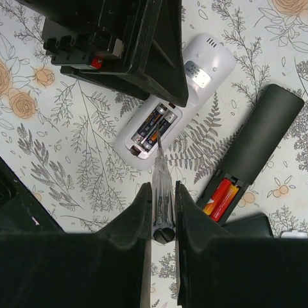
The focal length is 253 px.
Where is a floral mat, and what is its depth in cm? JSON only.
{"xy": [60, 166], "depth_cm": 27.7}
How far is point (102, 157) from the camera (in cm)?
27.0
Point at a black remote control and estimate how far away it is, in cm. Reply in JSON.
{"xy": [264, 134], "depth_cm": 23.9}
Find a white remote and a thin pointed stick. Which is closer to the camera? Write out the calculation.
White remote: pixel (206, 61), depth ≈ 22.3 cm
Thin pointed stick: pixel (160, 174), depth ≈ 15.0 cm
Compare the depths: 15.0 < 22.3
Answer: thin pointed stick
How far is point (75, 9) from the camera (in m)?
0.14
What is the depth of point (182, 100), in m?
0.21
